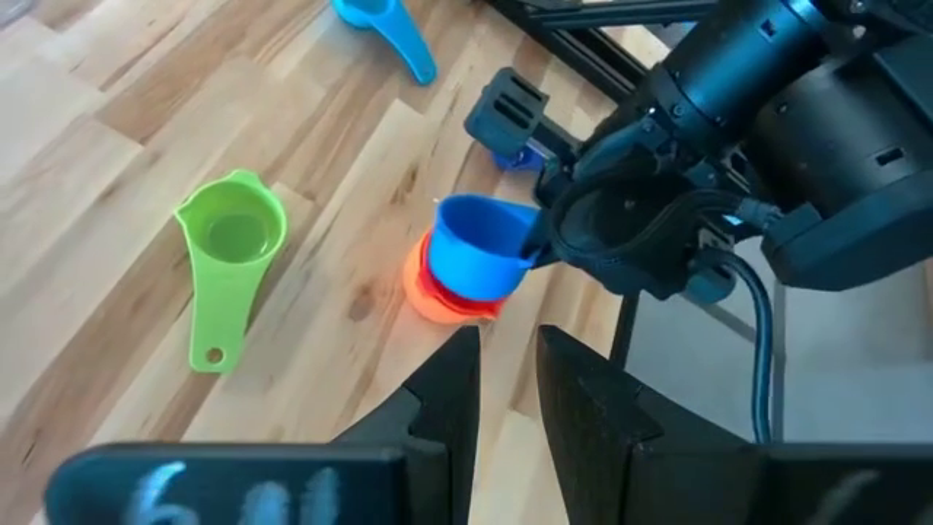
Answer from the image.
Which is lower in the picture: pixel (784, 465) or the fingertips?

Pixel (784, 465).

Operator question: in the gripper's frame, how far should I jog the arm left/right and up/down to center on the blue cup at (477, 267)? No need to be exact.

Left 1 cm, then down 5 cm.

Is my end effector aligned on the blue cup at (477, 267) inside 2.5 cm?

No.

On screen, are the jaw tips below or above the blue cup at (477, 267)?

Below.

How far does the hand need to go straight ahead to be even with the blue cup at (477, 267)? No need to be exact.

19 cm.

